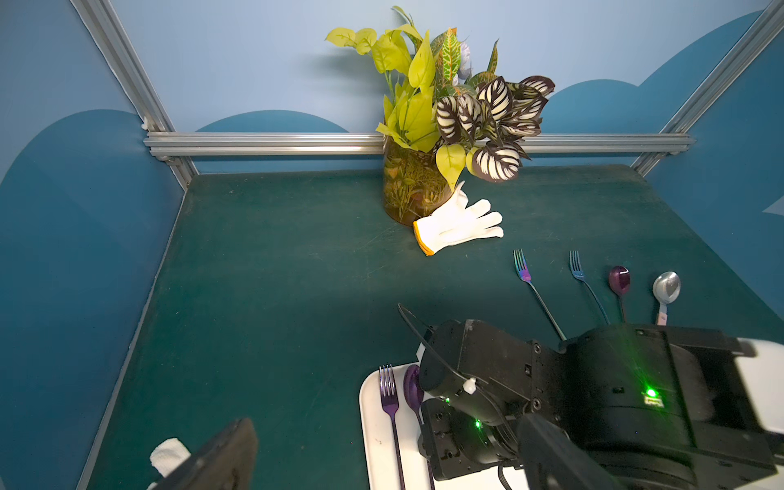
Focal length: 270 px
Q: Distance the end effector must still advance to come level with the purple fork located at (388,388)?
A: approximately 8.0 in
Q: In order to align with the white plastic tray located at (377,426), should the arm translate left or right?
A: left
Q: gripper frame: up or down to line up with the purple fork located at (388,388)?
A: down
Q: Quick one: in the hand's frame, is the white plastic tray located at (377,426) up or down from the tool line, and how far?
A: 9.9 in down
